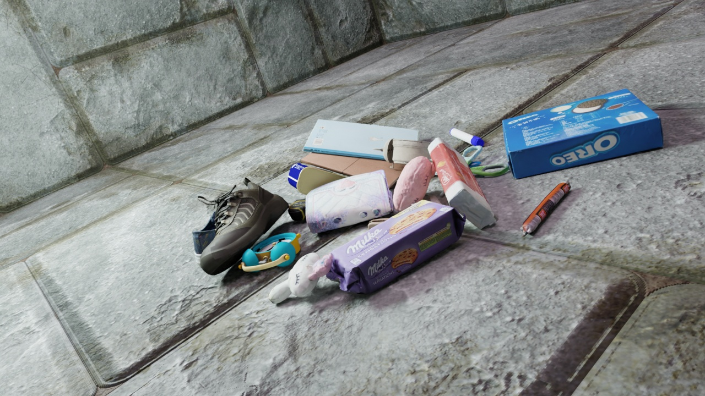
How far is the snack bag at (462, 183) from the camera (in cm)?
84.2
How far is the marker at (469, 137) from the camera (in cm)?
113.7
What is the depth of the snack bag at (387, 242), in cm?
73.8
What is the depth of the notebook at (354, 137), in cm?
117.8
